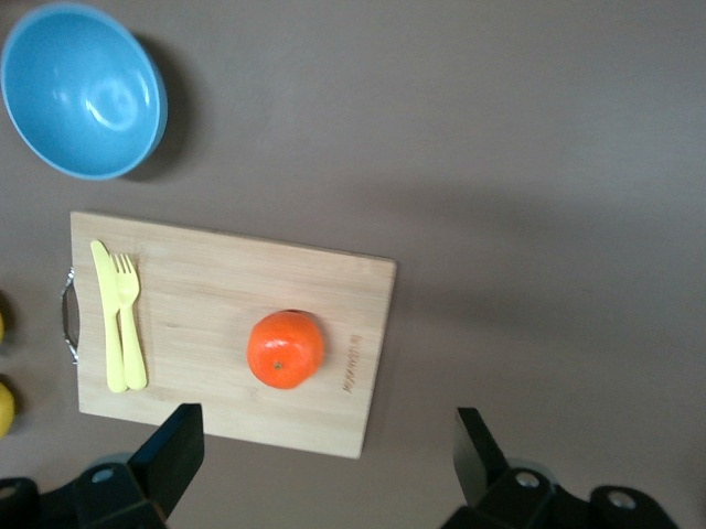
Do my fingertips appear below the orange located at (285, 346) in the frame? Yes.
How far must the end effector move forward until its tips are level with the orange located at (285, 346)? 230mm more.
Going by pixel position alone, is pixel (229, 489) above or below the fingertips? Pixel (229, 489) appears below the fingertips in the photo.
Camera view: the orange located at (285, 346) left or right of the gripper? I'd say left.
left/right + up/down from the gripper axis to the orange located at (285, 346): Move 56mm left and 30mm down.
